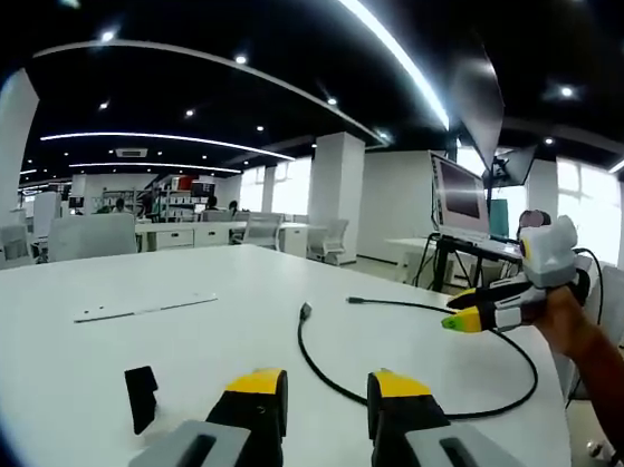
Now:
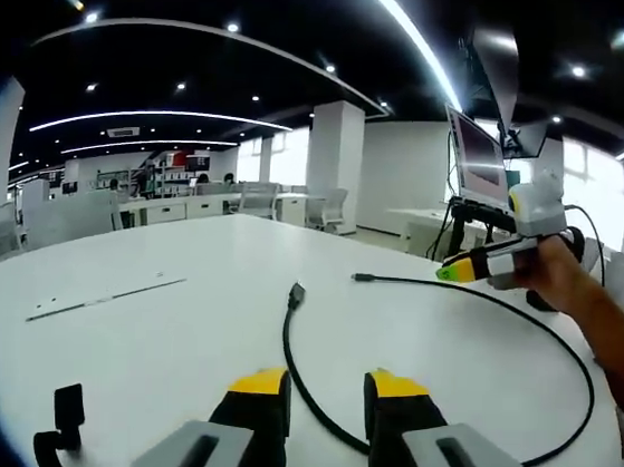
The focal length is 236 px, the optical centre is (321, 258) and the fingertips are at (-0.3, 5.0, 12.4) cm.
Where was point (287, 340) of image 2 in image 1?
[302, 343]
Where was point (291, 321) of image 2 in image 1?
[303, 330]
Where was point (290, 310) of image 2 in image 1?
[302, 321]
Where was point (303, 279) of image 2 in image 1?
[310, 300]
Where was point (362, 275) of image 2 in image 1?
[354, 299]
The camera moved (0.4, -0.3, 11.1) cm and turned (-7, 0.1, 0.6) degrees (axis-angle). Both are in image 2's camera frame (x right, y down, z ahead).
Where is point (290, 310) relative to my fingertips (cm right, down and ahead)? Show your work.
Match in image 1: (302, 321)
Lens distortion: too large to triangulate
Depth ≈ 25.1 cm
Right of the camera ≈ -3.3 cm
Down from the camera ≈ 5.7 cm
Offset = (right, down, depth) - fingertips = (-3.3, 5.7, 25.1) - (-0.3, 5.0, 12.4) = (-3.0, 0.7, 12.7) cm
Between the fingers? no
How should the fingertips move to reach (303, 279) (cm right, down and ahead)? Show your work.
Match in image 1: (310, 300)
Lens distortion: small
With the camera's turn undone = (310, 300) rotated by (7, -0.1, -0.6) degrees = (310, 271)
Shift in y = 271 - 279 = -8 px, too small to triangulate
Depth ≈ 35.4 cm
Right of the camera = (x - centre x) * depth / focal length = (303 - 321) * 35.4 / 236 = -2.7 cm
Down from the camera = (y - centre y) * depth / focal length = (279 - 258) * 35.4 / 236 = 3.1 cm
Offset = (right, down, depth) - fingertips = (-2.7, 3.1, 35.4) - (-0.3, 5.0, 12.4) = (-2.4, -1.9, 23.0) cm
Between the fingers? no
